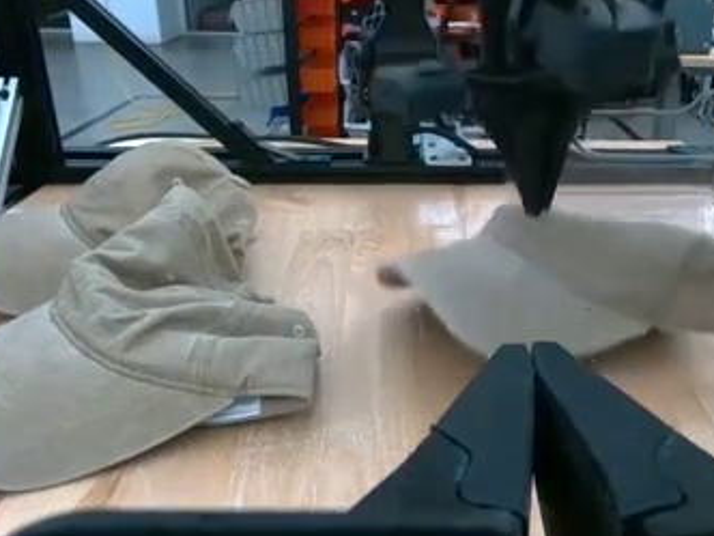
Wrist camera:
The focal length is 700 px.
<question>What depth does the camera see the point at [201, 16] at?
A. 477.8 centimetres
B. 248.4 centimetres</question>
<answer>A.</answer>
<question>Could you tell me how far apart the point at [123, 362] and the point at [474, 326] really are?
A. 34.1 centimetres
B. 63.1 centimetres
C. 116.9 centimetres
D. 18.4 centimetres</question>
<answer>D.</answer>
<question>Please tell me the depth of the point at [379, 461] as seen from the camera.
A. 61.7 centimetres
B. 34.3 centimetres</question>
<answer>B.</answer>
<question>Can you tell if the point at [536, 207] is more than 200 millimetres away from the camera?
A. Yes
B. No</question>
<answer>A.</answer>
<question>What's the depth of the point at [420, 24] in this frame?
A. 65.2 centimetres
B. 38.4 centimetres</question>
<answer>A.</answer>
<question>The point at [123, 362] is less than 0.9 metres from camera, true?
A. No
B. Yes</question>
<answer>B.</answer>
